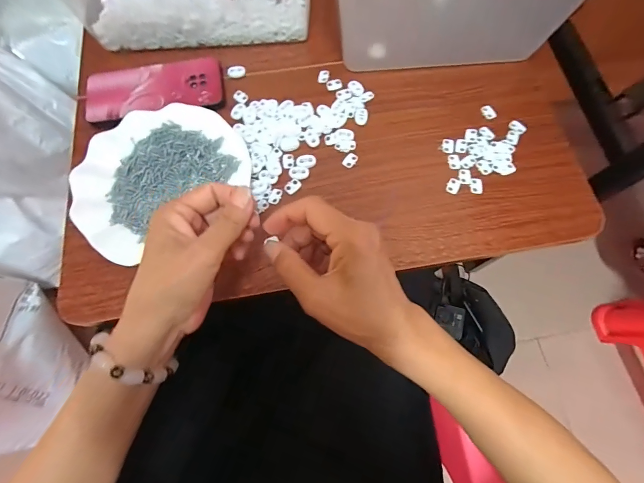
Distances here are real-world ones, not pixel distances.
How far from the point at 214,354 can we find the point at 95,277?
0.21 m

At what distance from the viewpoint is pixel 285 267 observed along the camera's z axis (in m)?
0.24

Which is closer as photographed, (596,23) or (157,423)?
(157,423)

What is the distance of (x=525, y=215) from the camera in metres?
0.36

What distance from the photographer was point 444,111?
40.8 centimetres

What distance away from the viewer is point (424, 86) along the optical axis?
42.0 centimetres

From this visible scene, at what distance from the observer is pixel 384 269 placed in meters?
0.23

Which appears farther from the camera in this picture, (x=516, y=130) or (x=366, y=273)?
(x=516, y=130)

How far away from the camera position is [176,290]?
21.9cm

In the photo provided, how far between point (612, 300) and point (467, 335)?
1.258ft

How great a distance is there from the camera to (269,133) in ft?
1.29

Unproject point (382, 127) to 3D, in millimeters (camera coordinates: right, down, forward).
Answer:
(73, -137, 400)

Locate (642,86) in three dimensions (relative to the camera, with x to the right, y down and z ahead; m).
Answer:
(0.395, -0.190, 0.411)

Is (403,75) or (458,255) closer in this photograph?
(458,255)

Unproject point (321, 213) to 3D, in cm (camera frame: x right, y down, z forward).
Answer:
(-0.1, -2.0, 23.8)

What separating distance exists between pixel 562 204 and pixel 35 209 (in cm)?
84.2

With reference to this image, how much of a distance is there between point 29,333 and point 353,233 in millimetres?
730

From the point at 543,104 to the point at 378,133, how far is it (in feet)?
0.68

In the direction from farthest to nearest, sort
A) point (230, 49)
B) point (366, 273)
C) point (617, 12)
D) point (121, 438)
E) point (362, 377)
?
point (617, 12), point (230, 49), point (362, 377), point (121, 438), point (366, 273)

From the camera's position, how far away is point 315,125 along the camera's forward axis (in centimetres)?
40.0

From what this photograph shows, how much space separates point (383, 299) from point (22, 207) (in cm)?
70.1

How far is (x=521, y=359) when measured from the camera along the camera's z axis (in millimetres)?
793

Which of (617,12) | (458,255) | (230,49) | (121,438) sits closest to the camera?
(121,438)
